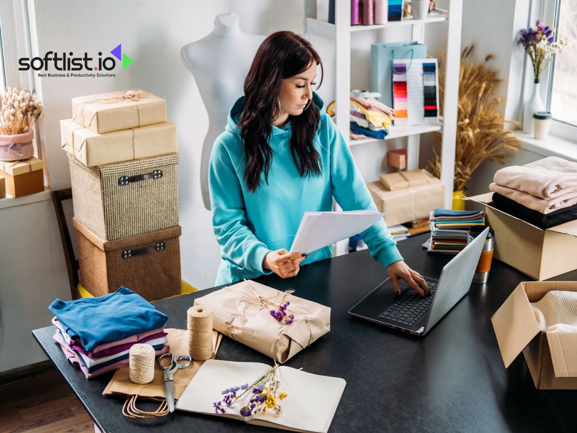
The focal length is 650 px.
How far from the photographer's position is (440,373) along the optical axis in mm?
1522

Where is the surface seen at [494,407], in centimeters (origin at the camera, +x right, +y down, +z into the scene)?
(45, 42, 141)

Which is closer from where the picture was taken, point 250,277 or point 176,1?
point 250,277

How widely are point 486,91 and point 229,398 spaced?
2954mm

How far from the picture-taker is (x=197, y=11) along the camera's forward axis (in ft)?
10.1

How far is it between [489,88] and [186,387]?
2881 millimetres

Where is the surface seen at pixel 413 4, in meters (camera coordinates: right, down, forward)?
(0.64, -1.09, 3.32)

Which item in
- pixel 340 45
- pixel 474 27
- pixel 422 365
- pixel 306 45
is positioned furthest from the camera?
pixel 474 27

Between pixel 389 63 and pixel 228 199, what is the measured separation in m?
1.74

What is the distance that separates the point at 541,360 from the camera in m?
1.45

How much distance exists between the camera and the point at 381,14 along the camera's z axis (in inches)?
124

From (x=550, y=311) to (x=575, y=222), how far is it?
46 cm

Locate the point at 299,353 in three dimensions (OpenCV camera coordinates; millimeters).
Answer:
(26, 340, 1604)

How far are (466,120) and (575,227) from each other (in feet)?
5.81

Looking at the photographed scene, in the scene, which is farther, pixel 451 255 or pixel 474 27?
pixel 474 27

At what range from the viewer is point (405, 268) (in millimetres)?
1942

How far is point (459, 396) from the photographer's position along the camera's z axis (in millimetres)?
1439

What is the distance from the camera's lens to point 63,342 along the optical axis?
162cm

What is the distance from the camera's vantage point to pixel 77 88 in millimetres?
2896

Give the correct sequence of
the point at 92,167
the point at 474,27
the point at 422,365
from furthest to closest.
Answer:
1. the point at 474,27
2. the point at 92,167
3. the point at 422,365

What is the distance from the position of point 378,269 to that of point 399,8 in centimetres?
173

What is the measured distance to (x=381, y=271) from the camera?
2.05 m

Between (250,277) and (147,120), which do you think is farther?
(147,120)
